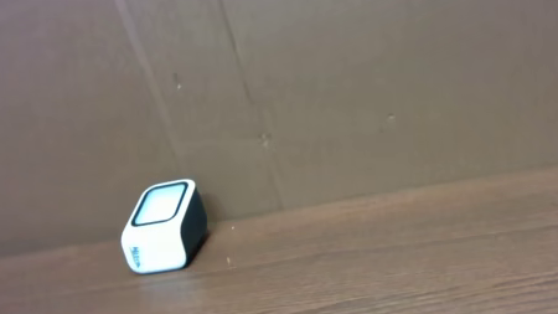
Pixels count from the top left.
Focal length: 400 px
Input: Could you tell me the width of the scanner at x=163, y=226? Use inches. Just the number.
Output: 4.7
